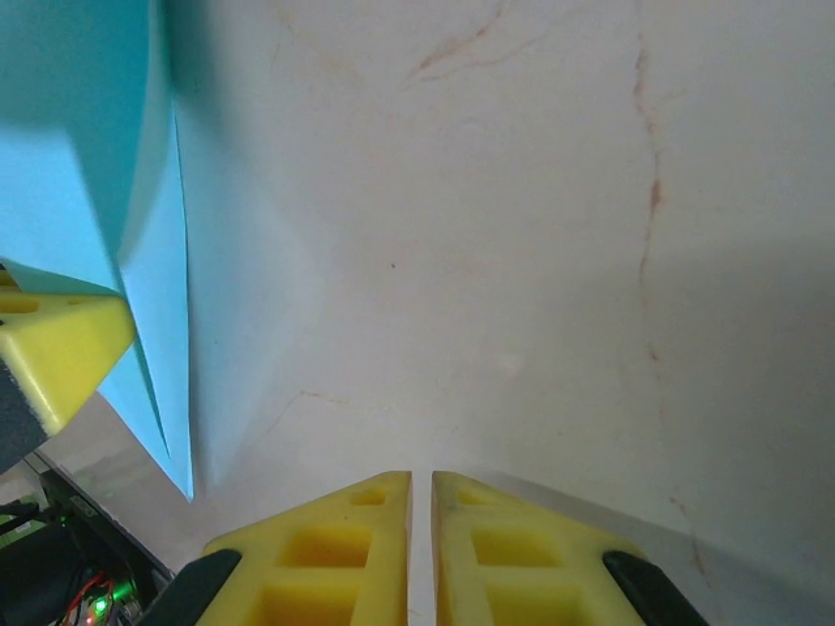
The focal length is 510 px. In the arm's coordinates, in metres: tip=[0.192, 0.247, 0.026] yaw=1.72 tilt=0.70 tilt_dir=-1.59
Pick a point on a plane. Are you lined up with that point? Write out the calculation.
Plane: at (78, 158)
Spot straight below the gripper: (471, 455)
Gap right in the picture: about -0.102 m
Gap up in the picture: about 0.056 m
Picture right, in the arm's axes = (cos(yaw), sin(yaw)) = (cos(1.72), sin(1.72)) = (-0.149, 0.989)
Picture up, in the arm's axes = (-sin(yaw), cos(yaw)) = (-0.989, -0.149)
Move = gap right * picture right + gap up * picture up = -0.102 * (-0.149, 0.989) + 0.056 * (-0.989, -0.149) = (-0.040, -0.109) m
Goal = tip + move = (0.192, 0.247) + (-0.040, -0.109) = (0.152, 0.138) m
Distance to move = sqrt((-0.040)^2 + (-0.109)^2) = 0.116 m
Lined up (within 0.02 m)? 0.116 >= 0.02, so no
